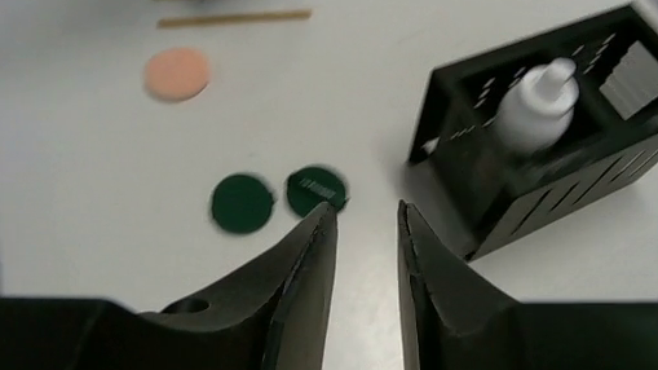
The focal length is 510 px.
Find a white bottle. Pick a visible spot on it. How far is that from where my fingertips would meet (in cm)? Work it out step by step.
Where the fingertips would meet: pixel (366, 215), depth ≈ 14.9 cm
White bottle: pixel (537, 105), depth ≈ 30.7 cm
Ahead = object depth − fingertip depth = 30.7 − 14.9 = 15.8 cm
Right of the fingertips ≈ 9.7 cm
Down from the fingertips ≈ -4.9 cm
Straight-line distance = √(ahead² + right² + down²) = √(15.8² + 9.7² + (-4.9)²) = 19.2 cm
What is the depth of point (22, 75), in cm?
46.6
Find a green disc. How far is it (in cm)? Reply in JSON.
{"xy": [317, 189], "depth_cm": 42.8}
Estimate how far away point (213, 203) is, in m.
0.416
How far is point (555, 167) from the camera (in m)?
0.320
